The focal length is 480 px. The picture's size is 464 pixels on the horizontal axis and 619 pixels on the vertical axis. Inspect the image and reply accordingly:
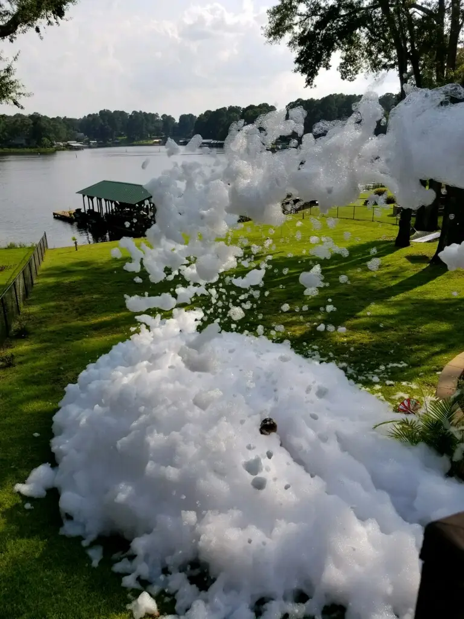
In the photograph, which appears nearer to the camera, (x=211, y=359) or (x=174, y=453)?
(x=174, y=453)

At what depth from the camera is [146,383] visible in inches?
279

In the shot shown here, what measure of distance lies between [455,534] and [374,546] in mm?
3423

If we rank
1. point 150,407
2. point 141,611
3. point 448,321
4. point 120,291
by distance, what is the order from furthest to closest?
point 120,291 > point 448,321 > point 150,407 > point 141,611

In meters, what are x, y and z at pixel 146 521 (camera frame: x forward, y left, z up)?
(5.47, 0.98, -2.44)

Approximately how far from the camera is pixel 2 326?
11.5 m

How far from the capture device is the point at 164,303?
7.32 m

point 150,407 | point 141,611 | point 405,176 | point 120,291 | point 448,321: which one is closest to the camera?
point 141,611

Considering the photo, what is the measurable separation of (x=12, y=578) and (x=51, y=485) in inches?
58.7

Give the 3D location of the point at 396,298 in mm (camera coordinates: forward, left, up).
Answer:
(13492, -4650, 300)

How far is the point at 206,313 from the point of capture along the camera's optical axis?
13.2 meters

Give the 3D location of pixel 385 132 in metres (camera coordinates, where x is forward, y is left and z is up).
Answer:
(6.14, -1.99, 2.29)

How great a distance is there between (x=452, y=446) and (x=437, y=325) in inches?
231

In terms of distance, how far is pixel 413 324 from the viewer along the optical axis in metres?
11.6

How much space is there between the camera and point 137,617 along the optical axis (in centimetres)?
457

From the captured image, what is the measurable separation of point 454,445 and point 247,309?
764cm

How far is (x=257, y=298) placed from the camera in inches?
548

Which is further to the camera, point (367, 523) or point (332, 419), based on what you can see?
point (332, 419)

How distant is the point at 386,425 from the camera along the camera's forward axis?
694 centimetres

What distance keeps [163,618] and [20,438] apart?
4172mm

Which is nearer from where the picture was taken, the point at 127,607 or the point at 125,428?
the point at 127,607

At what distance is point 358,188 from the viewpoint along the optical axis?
6082 millimetres

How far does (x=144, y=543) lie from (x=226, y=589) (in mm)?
1040
